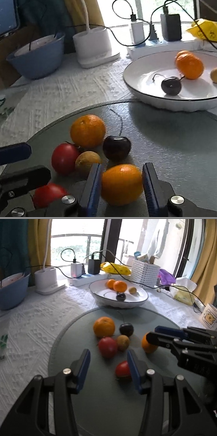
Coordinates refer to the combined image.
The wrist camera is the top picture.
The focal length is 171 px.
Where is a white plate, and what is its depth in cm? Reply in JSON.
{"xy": [143, 74], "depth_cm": 27.9}
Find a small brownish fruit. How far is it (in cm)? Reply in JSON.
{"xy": [87, 160], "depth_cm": 15.2}
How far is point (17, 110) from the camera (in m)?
0.295
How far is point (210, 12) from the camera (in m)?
0.346
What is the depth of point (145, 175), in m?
0.104
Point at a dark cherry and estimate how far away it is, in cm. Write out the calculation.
Pixel: (117, 148)
Edge pixels: (103, 147), (130, 149)
Apparent span = √((130 − 103)² + (149 − 147)²) = 27 px
True span ≈ 2.6 cm
Depth = focal length × true span ÷ apparent span = 171 × 2.6 ÷ 27 = 16.5 cm
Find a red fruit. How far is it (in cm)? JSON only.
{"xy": [64, 158], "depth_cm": 15.6}
